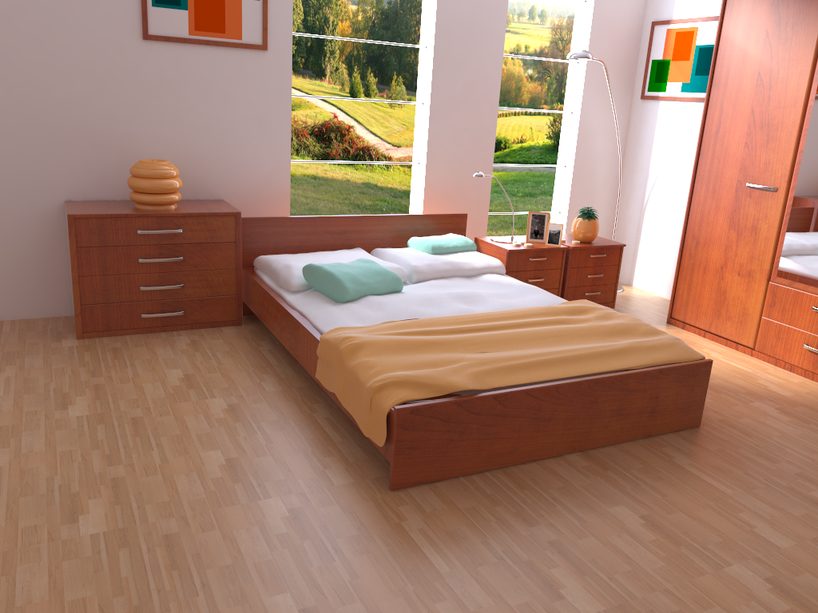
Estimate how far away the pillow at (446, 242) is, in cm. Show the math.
Endpoints: (408, 246), (473, 240)
True size ≈ 38.5 cm
Apparent size = sqrt((473 - 408)^2 + (246 - 240)^2) = 65 px
Focal length ≈ 710 px
Distance = focal length * true size / apparent size = 710 * 38.5 / 65 = 420.5 cm
